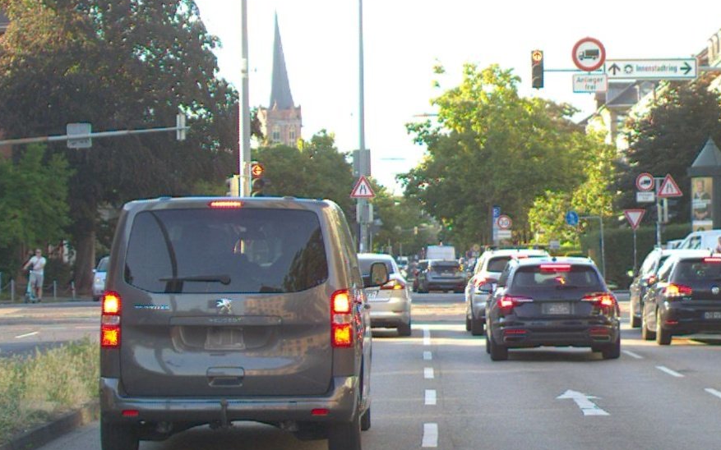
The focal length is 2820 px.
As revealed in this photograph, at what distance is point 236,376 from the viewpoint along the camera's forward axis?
1920 cm

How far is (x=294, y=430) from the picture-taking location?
65.3 ft

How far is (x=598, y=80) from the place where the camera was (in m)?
58.6

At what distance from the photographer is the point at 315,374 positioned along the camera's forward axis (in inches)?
756

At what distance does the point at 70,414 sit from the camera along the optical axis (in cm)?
2313

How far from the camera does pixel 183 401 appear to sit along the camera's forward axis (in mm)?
19199

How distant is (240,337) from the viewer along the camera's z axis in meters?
19.2
